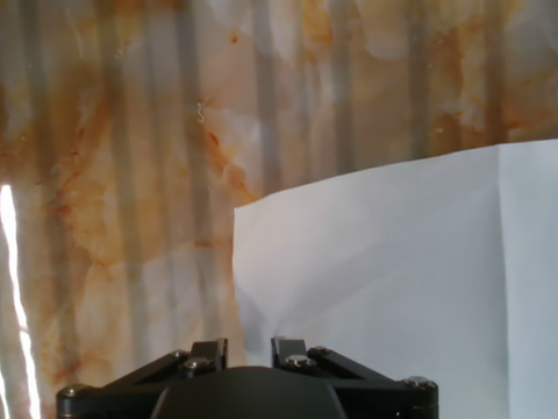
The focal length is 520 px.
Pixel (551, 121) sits 28.3 centimeters from the camera.
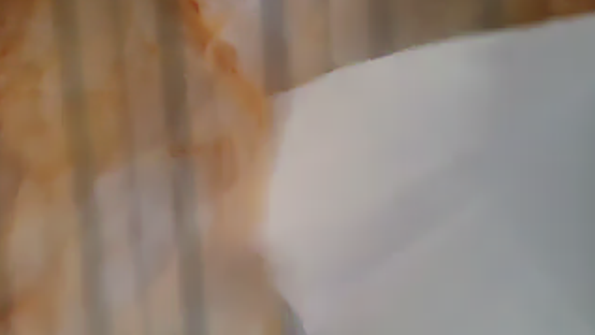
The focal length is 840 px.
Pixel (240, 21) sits 35.1 centimeters from the camera.
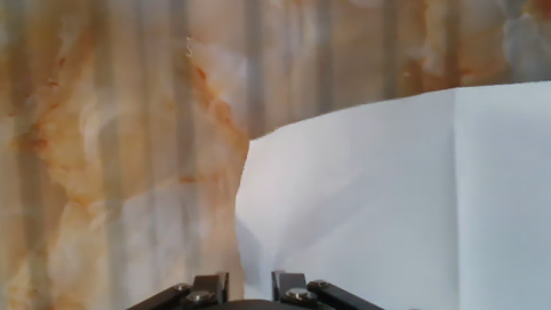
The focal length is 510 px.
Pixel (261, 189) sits 28.1 centimeters from the camera.
